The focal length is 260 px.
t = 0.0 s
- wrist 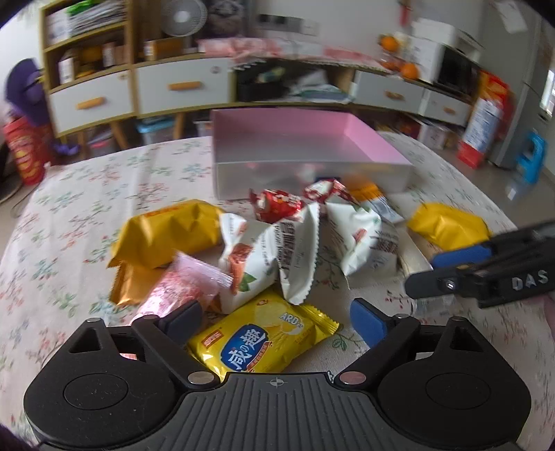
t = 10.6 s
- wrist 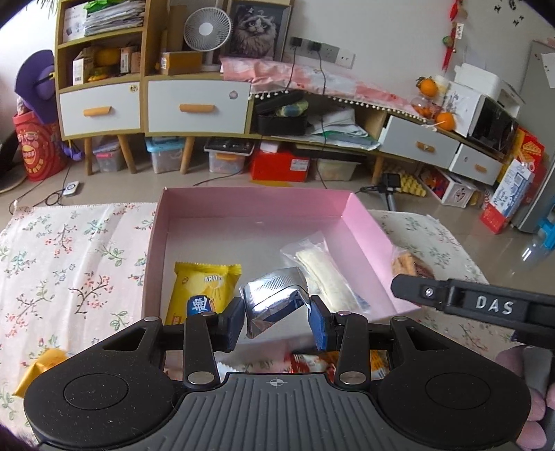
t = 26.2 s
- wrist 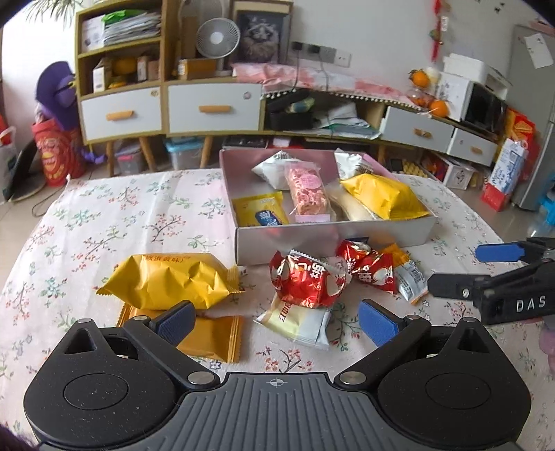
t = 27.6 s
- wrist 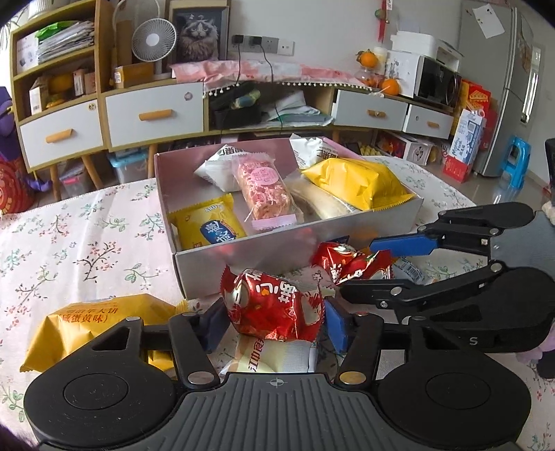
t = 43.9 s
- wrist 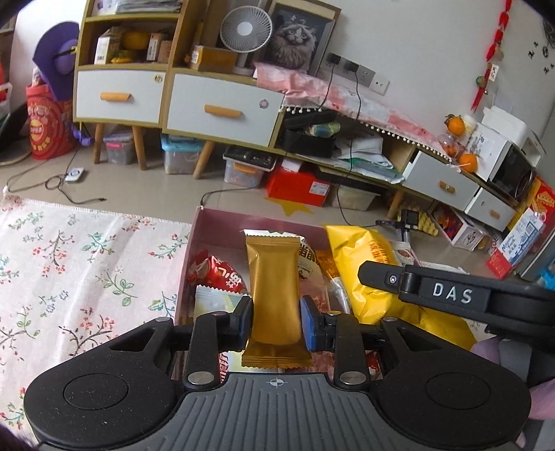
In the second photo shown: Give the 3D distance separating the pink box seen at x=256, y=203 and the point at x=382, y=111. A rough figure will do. 877 millimetres
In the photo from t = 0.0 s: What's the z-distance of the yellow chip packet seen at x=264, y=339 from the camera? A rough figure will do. 153 millimetres
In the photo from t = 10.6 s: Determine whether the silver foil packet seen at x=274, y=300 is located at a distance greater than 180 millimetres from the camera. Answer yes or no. No
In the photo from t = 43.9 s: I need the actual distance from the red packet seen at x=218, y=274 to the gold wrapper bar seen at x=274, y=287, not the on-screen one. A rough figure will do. 59 millimetres
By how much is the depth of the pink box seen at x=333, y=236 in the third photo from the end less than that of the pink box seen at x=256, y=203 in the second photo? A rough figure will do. 72 millimetres
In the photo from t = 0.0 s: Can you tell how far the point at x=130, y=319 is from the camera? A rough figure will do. 175 millimetres
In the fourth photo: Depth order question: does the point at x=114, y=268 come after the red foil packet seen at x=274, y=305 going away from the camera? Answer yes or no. Yes
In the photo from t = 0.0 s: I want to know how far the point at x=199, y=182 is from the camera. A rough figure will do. 307 millimetres
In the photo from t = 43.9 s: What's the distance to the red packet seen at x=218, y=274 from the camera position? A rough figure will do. 194 millimetres
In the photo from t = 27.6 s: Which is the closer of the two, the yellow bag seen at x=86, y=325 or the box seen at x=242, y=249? The yellow bag
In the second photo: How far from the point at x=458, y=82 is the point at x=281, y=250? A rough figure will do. 1449 millimetres
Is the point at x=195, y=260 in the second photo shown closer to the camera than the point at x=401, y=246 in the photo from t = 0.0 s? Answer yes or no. No
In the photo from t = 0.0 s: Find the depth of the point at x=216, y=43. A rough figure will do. 772 millimetres
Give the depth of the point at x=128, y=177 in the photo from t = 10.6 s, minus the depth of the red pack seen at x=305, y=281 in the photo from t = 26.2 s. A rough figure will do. 721 millimetres
